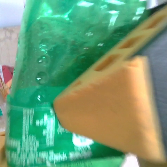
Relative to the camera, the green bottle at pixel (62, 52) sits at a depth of seven centimetres.
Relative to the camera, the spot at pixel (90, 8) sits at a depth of seven centimetres.
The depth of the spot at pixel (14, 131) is six centimetres.
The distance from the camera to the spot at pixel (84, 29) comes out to seven centimetres.
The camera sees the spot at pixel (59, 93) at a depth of six centimetres.
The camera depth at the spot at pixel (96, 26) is seven centimetres.
